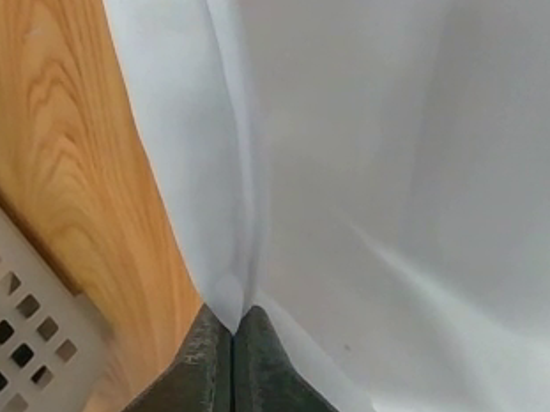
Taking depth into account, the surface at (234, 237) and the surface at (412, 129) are 0.044m apart.
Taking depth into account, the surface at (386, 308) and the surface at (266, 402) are 0.080m apart.
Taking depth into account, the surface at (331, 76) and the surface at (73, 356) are 0.172m apart.
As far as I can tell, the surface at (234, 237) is 0.157m from the camera.
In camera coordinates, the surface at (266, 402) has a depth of 0.093m.
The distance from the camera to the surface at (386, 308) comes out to 0.169m.
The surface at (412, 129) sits 0.133m from the camera.
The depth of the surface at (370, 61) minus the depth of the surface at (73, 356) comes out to -0.138m.
